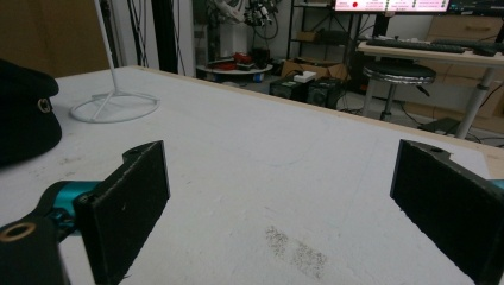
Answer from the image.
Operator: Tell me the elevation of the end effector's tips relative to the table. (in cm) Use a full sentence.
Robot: The fingertips are 10.1 cm off the table.
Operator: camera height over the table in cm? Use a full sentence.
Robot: The lens's height over the table is 15.8 cm.
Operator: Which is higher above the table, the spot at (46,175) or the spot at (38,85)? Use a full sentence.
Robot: Of the spot at (46,175) and the spot at (38,85), the spot at (38,85) is higher.
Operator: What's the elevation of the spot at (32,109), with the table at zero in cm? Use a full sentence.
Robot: Relative to the table, the height of the spot at (32,109) is 5.0 cm.
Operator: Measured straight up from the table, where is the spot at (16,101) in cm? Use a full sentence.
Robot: Relative to the table, the height of the spot at (16,101) is 6.2 cm.
